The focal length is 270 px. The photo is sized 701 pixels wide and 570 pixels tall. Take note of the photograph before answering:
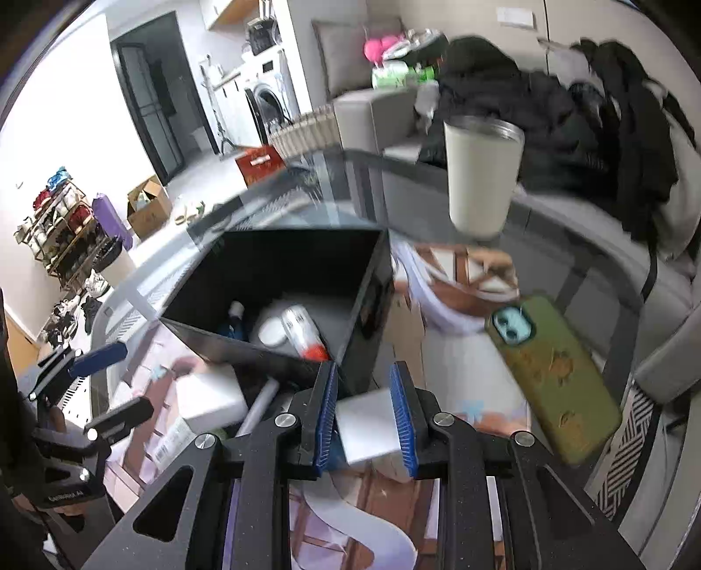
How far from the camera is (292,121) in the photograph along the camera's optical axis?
110.1 cm

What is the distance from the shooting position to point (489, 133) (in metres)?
0.225

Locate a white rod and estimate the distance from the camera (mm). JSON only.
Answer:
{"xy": [259, 406], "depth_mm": 187}

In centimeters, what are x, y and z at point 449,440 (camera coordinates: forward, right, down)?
(7.0, 2.6, 4.0)

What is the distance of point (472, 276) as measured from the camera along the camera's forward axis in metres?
0.254

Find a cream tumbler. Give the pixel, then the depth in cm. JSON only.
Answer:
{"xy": [482, 173], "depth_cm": 22.0}

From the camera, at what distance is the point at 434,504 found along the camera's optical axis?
0.453 feet

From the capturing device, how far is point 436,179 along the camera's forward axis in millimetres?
409

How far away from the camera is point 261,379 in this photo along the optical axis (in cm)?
21.4

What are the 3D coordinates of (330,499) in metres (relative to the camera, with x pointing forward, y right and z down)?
(0.150, -0.023, 0.135)

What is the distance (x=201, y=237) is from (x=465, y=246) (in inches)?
17.21

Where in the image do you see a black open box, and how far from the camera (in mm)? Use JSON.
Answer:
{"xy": [281, 272], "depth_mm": 268}

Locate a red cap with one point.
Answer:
(315,353)

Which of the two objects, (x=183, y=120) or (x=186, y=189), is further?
(x=183, y=120)

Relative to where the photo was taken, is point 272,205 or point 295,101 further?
point 295,101

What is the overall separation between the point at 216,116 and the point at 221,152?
44.5 cm

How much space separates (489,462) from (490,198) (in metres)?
0.254

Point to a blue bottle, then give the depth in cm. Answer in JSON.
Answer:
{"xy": [232, 327], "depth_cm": 24.4}

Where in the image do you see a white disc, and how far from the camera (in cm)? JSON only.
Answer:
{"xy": [272, 331], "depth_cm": 24.4}

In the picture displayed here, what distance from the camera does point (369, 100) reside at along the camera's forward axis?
617 millimetres

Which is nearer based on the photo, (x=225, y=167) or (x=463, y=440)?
(x=463, y=440)

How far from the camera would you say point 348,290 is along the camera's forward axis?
0.258 m

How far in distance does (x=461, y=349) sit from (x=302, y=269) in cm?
16.3
